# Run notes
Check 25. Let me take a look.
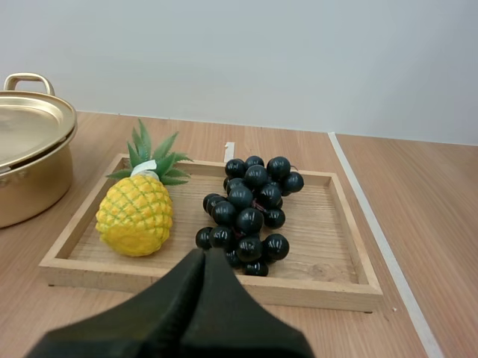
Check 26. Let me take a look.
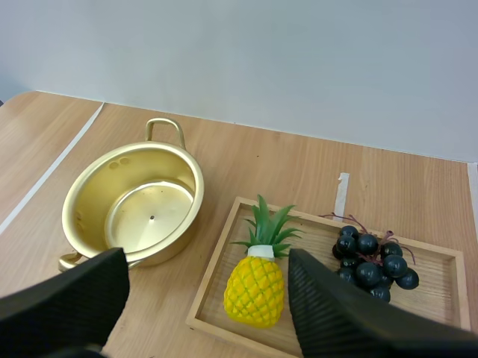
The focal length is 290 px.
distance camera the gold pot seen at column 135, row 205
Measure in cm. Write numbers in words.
forty-one centimetres

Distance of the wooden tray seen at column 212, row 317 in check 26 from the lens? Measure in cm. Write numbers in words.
thirty-one centimetres

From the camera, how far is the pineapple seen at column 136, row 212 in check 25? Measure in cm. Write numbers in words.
twenty-two centimetres

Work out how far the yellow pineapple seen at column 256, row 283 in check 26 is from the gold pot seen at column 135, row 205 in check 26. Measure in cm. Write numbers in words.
twenty-two centimetres

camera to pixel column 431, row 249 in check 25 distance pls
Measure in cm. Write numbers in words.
twenty-nine centimetres

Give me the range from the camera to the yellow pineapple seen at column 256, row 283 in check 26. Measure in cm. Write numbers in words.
twenty-seven centimetres

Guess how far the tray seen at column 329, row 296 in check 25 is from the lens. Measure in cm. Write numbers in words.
twenty-two centimetres

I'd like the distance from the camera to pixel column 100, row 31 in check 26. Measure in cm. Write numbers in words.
forty-two centimetres

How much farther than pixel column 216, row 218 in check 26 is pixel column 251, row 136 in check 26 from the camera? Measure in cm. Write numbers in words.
eight centimetres

